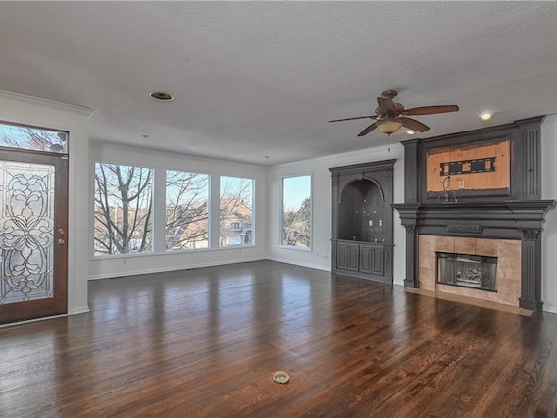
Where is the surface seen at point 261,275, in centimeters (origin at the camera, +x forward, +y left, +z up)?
(703, 37, -144)

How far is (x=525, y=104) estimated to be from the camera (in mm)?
4039

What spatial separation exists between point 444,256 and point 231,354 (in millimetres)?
4351

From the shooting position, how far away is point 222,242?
28.0 feet

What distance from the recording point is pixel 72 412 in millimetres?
2174

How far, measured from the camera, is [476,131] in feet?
17.1

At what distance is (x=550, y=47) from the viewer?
266 centimetres

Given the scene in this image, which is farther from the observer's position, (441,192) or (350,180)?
(350,180)

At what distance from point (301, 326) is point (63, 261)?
315cm

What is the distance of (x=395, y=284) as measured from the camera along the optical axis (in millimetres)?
6327

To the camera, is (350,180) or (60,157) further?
(350,180)

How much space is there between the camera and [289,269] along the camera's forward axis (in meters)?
7.80

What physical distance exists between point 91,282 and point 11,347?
3184mm

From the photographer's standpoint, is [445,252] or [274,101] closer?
[274,101]

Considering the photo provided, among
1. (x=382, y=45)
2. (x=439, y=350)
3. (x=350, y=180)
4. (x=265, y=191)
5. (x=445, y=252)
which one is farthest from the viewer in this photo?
(x=265, y=191)

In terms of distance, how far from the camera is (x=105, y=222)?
6.80 m

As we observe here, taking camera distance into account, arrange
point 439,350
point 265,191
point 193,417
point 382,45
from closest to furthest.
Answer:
1. point 193,417
2. point 382,45
3. point 439,350
4. point 265,191

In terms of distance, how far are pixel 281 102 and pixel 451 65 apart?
73.3 inches

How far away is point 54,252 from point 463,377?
15.4ft

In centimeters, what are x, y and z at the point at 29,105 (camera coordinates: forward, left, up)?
(393, 302, 126)

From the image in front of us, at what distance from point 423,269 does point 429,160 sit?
1.99m

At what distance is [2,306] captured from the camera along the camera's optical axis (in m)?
3.79

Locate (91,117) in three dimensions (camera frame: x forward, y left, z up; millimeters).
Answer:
(4681, 2702, 1326)
